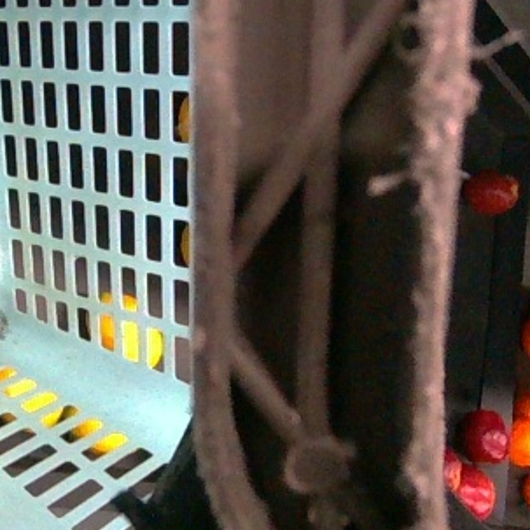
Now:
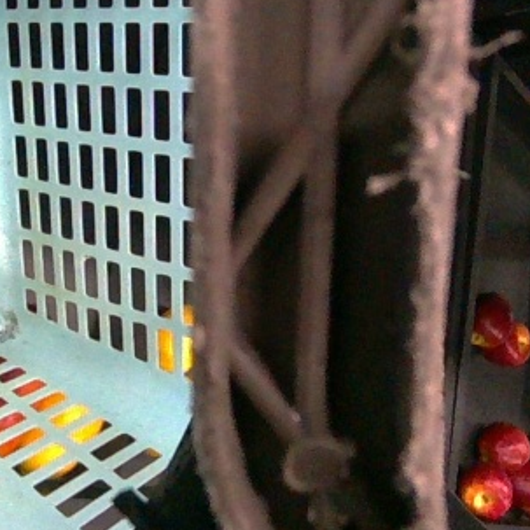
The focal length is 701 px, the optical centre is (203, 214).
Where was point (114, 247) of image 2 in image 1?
[105, 246]
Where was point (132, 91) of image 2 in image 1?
[121, 90]
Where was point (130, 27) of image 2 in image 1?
[119, 25]
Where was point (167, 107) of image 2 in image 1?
[157, 106]
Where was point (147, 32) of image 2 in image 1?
[137, 31]
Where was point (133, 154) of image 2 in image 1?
[123, 153]
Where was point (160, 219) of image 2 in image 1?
[150, 218]
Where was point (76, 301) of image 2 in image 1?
[66, 301]
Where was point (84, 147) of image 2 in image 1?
[74, 146]
